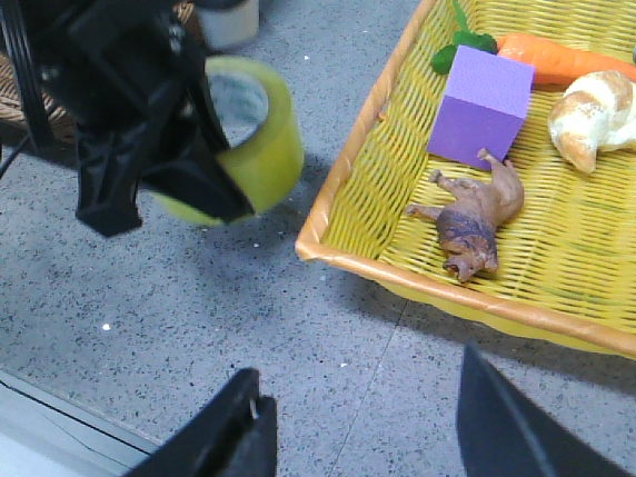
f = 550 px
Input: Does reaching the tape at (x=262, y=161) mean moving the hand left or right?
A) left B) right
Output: A
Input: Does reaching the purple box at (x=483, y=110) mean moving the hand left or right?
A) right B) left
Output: A
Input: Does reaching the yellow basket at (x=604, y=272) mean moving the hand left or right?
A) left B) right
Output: B
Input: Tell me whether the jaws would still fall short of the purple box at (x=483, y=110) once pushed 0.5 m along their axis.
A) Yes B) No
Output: B
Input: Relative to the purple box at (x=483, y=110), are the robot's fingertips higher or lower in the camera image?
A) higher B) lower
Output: B
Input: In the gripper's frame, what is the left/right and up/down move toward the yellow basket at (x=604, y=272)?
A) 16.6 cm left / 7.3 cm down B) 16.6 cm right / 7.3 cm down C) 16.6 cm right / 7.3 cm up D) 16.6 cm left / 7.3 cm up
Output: B
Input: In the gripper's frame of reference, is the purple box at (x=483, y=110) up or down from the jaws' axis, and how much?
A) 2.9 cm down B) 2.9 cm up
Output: B
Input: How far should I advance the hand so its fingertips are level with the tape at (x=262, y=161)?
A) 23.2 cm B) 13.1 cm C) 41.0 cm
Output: A
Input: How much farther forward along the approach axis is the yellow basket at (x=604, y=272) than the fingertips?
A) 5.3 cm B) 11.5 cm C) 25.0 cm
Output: C
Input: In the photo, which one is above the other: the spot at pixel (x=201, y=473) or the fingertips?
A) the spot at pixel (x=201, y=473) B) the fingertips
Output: B
